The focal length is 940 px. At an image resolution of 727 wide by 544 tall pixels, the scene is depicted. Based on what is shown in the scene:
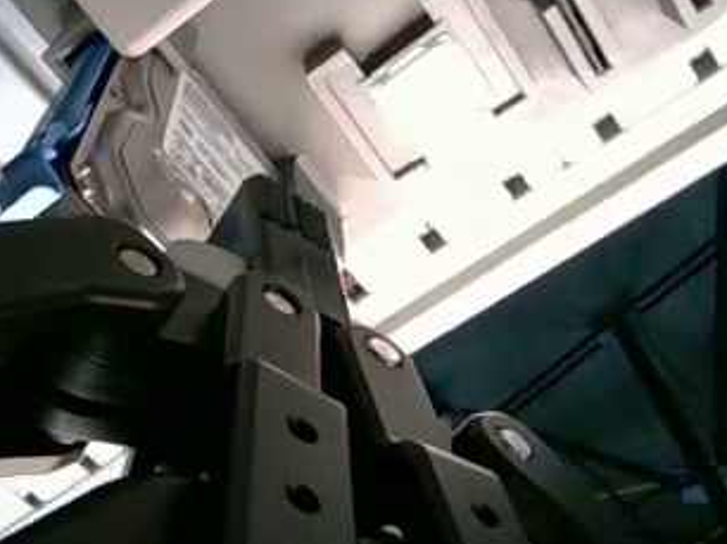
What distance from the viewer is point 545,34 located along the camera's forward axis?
13.92 inches

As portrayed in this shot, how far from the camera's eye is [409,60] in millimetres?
345

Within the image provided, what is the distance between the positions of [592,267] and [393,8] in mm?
1071

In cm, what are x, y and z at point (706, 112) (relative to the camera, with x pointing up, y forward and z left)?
(6.1, 38.6, -13.0)

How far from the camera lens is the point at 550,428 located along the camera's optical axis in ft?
4.870

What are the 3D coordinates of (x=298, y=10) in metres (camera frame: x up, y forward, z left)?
(0.094, 0.342, 0.024)

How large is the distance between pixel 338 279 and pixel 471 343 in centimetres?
128.5

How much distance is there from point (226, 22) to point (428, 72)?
0.075 metres

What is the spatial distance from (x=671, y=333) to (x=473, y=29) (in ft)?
3.835

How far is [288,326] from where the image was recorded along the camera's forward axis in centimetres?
11.9

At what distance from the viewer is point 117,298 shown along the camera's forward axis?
10.5cm

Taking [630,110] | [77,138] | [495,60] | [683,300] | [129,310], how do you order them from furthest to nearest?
[683,300] → [630,110] → [495,60] → [77,138] → [129,310]

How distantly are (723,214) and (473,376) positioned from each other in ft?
1.359

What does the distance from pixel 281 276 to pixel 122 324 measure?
0.112ft

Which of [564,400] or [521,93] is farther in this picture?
[564,400]

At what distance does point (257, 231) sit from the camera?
149 millimetres

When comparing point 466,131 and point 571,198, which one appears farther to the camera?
point 571,198

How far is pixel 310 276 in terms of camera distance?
0.142m

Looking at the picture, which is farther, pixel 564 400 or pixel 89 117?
pixel 564 400

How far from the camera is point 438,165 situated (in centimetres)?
37.5

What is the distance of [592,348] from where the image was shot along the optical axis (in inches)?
55.72

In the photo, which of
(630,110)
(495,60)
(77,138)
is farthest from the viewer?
(630,110)

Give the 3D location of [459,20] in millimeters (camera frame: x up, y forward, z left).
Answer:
(88, 342, -33)
